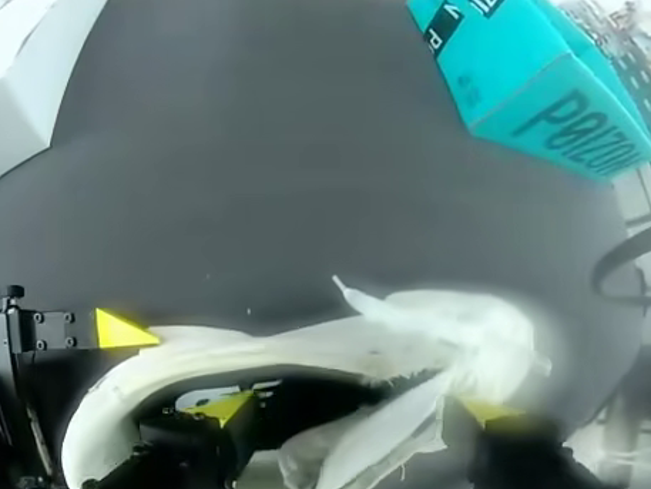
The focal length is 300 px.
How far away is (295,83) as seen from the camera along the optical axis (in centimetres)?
24.7

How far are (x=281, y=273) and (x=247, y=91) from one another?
0.527 ft

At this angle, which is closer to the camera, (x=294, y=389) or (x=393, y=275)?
(x=294, y=389)

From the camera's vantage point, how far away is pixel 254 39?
0.25m

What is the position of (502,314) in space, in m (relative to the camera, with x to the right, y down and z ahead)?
(0.123, 0.046, 0.180)

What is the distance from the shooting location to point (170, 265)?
0.592ft

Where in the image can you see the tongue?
(382, 438)

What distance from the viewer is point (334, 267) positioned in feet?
0.69

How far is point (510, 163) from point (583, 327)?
238 millimetres

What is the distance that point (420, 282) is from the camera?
224mm

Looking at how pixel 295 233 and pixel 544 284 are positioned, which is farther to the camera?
pixel 544 284

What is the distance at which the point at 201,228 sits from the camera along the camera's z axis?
0.632ft

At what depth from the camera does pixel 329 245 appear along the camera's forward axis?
213 millimetres

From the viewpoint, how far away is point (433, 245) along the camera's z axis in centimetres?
23.6

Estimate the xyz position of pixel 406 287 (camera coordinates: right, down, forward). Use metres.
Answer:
(0.061, 0.032, 0.220)

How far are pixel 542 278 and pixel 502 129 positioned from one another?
17.4cm

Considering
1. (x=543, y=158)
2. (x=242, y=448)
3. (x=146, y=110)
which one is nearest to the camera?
(x=242, y=448)

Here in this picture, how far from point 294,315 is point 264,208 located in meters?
0.08
